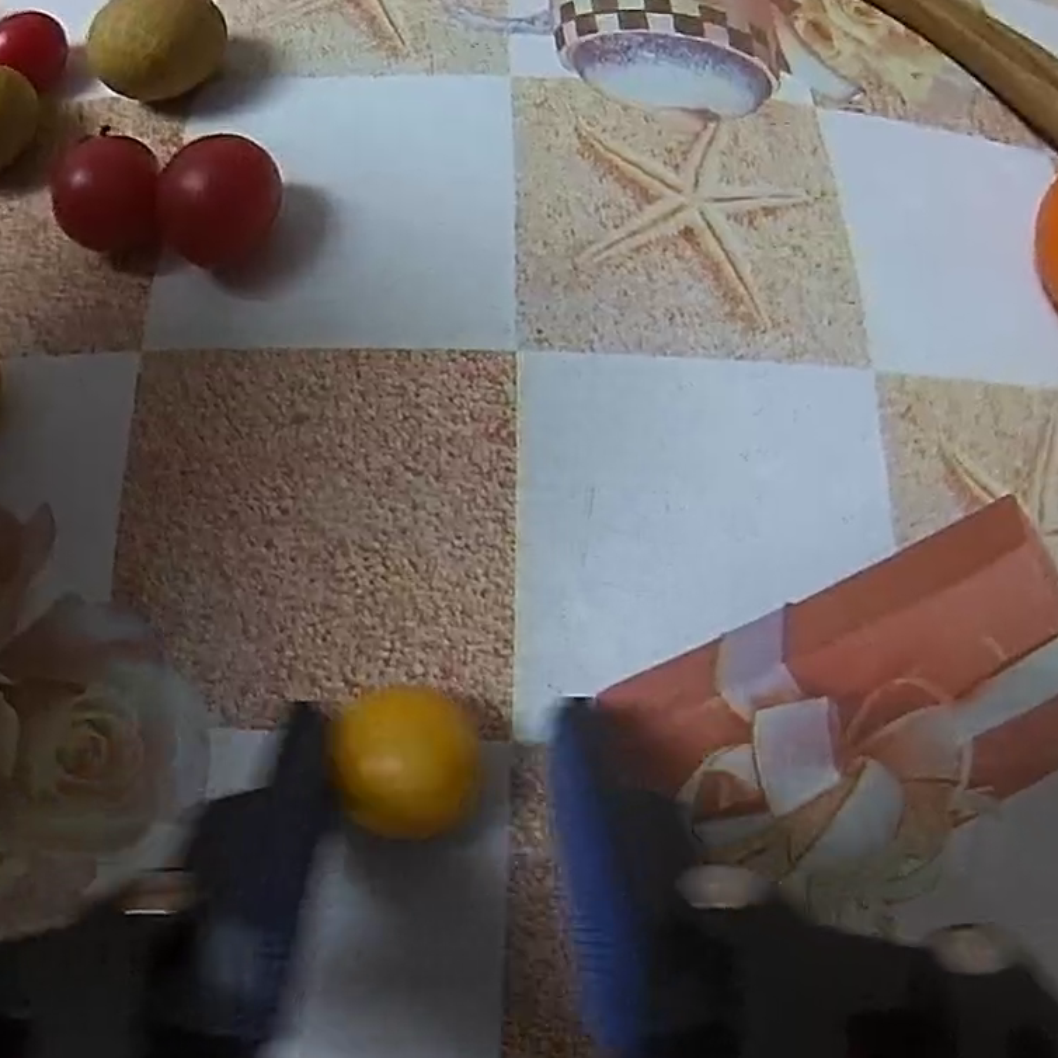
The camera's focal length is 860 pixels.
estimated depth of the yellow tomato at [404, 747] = 111 millimeters
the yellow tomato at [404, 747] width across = 20 millimeters
